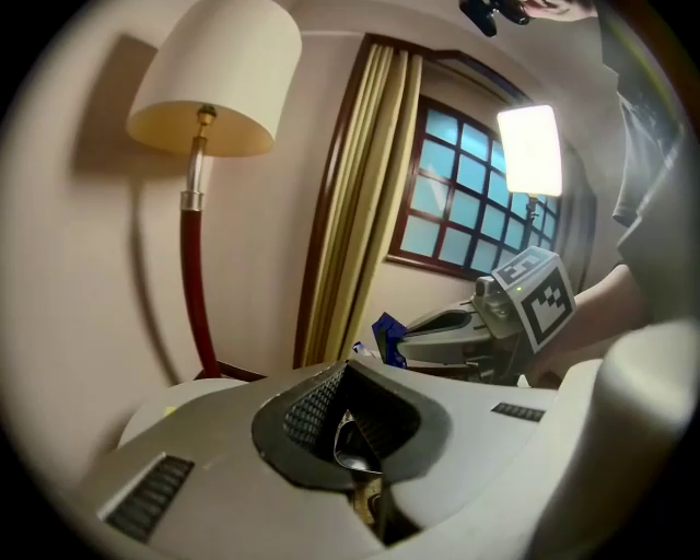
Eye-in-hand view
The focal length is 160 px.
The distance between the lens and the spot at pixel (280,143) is 22 in.
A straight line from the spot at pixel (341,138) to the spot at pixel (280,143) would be 10 in long.
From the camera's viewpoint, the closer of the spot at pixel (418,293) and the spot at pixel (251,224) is the spot at pixel (251,224).
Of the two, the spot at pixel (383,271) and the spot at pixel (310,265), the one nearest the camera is the spot at pixel (310,265).
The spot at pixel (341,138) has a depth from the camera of 22 in.
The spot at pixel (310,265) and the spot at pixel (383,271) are 20 in apart.
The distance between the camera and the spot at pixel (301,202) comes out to 25 in.
